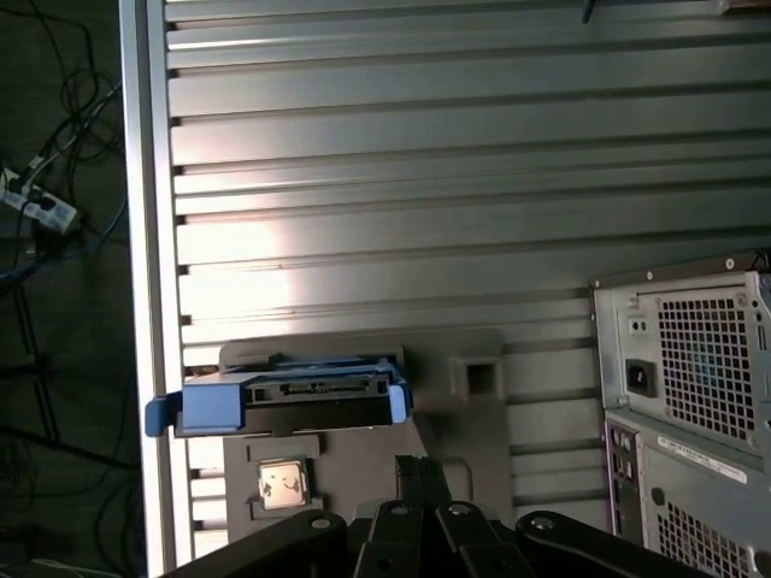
How far should the jaws open to grab the processor chip located at (282, 478)? No need to be exact.
about 3 cm

Distance of the processor chip located at (282, 478) from the lens? No need to be exact.
about 35 cm

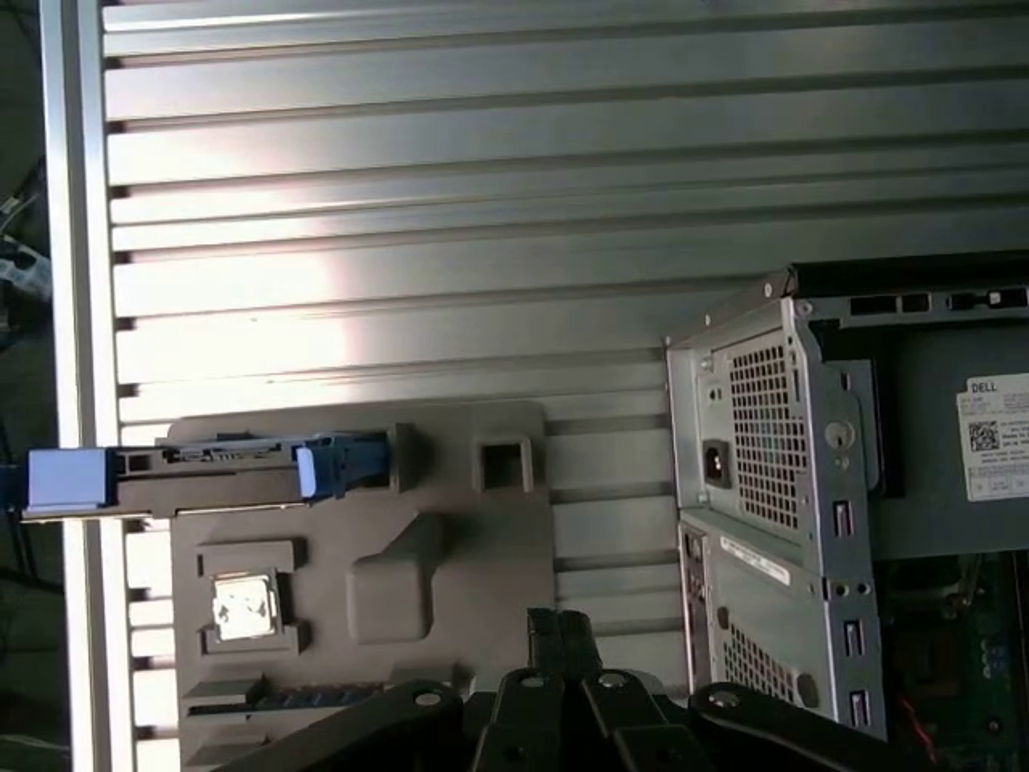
Distance of the processor chip located at (245, 603) from the lens? No need to be exact.
about 35 cm

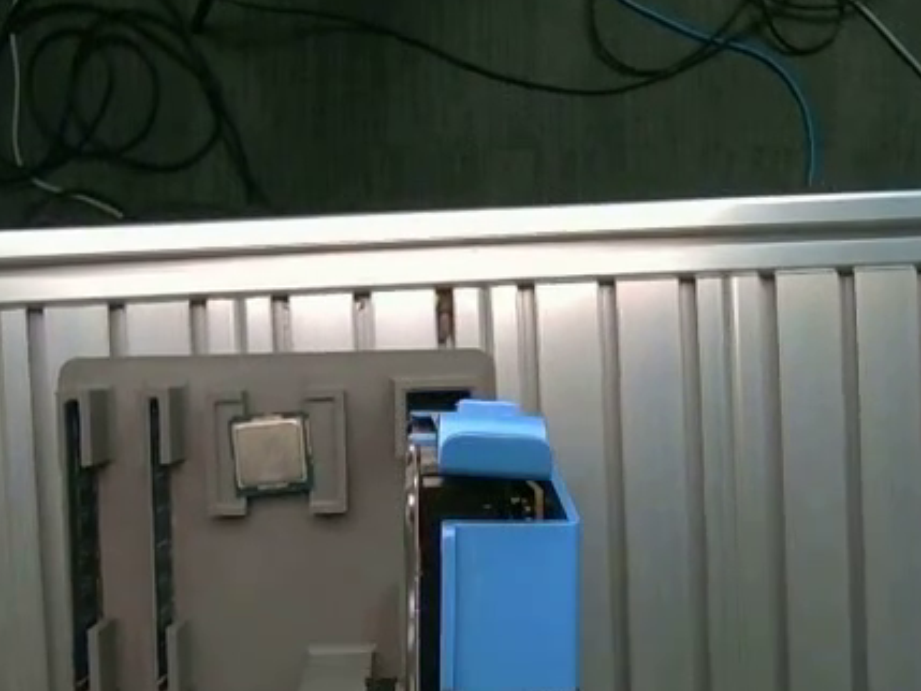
Distance of the small square silver chip located at (269, 443) from the lens? No need to be exact.
about 40 cm

